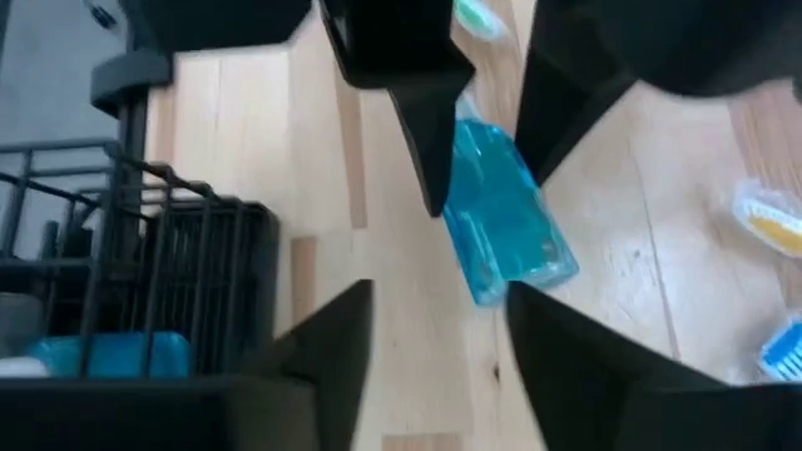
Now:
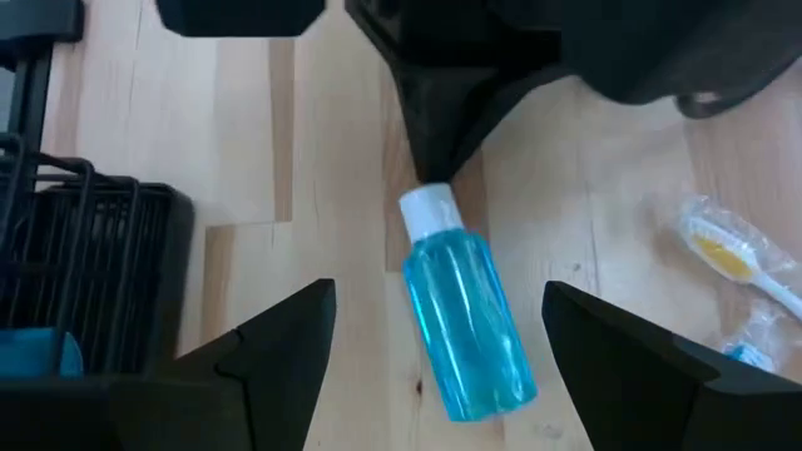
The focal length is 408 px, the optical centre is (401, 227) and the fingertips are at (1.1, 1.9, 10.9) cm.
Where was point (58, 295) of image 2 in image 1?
[169, 301]
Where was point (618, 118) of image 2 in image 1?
[670, 113]
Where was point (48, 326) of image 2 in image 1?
[165, 329]
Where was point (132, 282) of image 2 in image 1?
[231, 289]
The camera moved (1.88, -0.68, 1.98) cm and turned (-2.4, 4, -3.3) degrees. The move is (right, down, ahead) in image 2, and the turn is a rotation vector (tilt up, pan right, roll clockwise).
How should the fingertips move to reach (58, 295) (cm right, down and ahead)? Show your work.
Match in image 1: (169, 301)
Lens distortion: small
Corrected for the turn = (169, 301) rotated by (2.4, -4, 3.3) degrees = (128, 272)
Shift in x = 128 - 58 = 70 px
Pixels from centre = 128 - 401 = -273 px
Depth = (focal length × move right - pixels from centre × move ahead) / shift = (408 × 1.88 - (-273) × 1.98) / 70 = (767.04 - (-540.54)) / 70 = 1307.58 / 70 = 18.7 cm
Right of the camera ≈ -15.9 cm
Down from the camera ≈ 3.1 cm
From the fingertips = (right, down, depth) - fingertips = (-15.9, 3.1, 18.7) - (1.1, 1.9, 10.9) = (-17.0, 1.2, 7.8) cm
Would closing now pinch that exact spot? no
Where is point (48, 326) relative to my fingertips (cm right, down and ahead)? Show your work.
Match in image 1: (165, 329)
Lens distortion: small
Corrected for the turn = (165, 329) rotated by (2.4, -4, 3.3) degrees = (122, 300)
Shift in x = 122 - 48 = 74 px
Pixels from centre = 122 - 401 = -279 px
Depth = (focal length × move right - pixels from centre × move ahead) / shift = (408 × 1.88 - (-279) × 1.98) / 74 = (767.04 - (-552.42)) / 74 = 1319.46 / 74 = 17.8 cm
Right of the camera ≈ -15.6 cm
Down from the camera ≈ 4.4 cm
From the fingertips = (right, down, depth) - fingertips = (-15.6, 4.4, 17.8) - (1.1, 1.9, 10.9) = (-16.7, 2.5, 6.9) cm
Would closing now pinch that exact spot? no
